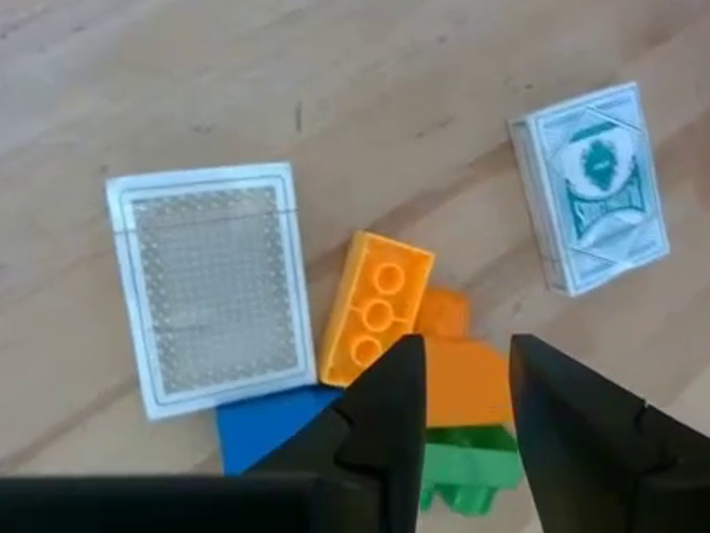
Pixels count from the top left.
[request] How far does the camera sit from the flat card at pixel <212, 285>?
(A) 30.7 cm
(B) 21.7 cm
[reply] B
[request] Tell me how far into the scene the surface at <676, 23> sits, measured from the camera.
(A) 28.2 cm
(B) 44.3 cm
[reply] A
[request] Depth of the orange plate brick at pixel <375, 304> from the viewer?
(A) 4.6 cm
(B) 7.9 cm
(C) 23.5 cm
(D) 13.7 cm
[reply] C
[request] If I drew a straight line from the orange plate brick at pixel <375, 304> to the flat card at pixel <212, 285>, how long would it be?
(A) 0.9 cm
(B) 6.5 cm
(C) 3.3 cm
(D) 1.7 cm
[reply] B
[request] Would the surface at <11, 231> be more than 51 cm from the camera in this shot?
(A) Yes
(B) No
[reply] B
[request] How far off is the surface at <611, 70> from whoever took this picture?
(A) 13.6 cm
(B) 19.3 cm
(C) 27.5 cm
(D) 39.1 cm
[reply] C
